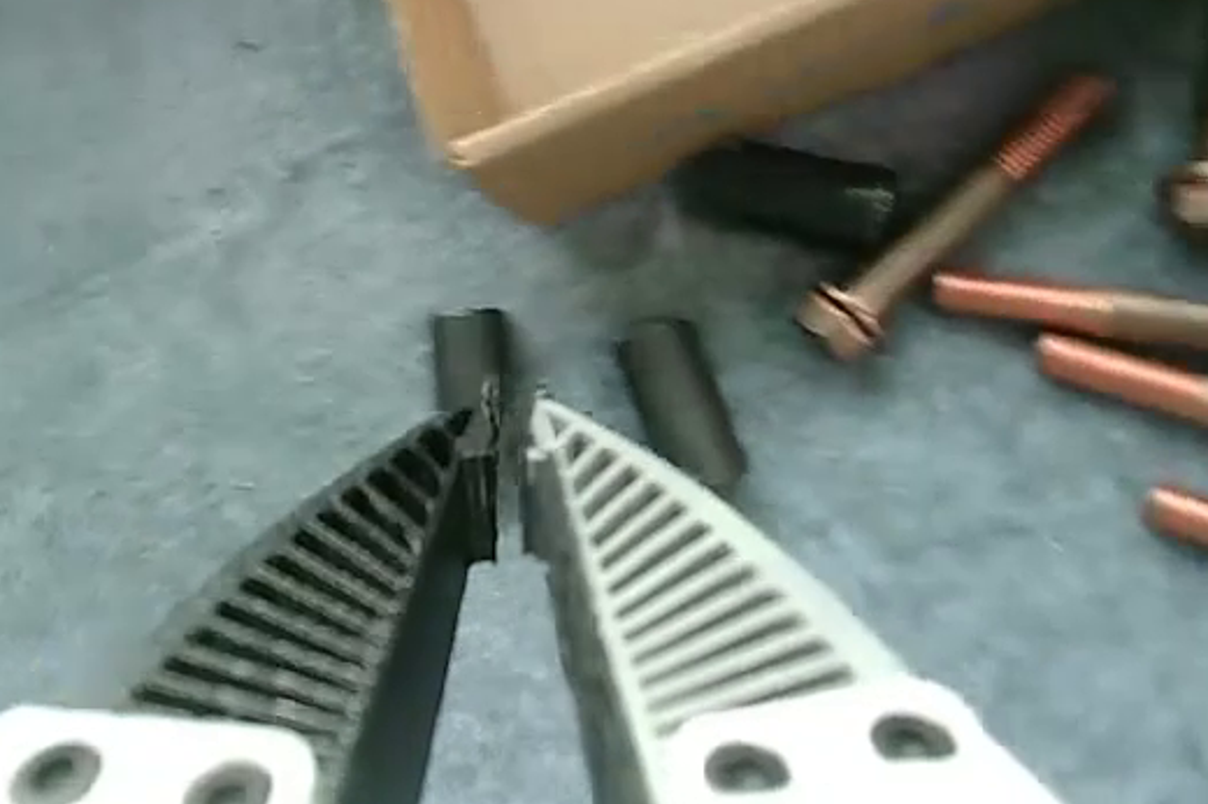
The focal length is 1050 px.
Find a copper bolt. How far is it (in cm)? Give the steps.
Location: (842, 314)
Endpoints: (821, 341), (1073, 77)
Size in pixels = √((1073 − 821)² + (341 − 77)²) = 365 px
Real size ≈ 7.1 cm
Depth = focal length × real size ÷ size in pixels = 1050 × 7.1 ÷ 365 = 20.4 cm
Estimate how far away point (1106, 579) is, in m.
0.19
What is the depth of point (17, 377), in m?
0.27
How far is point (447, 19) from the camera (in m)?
0.23
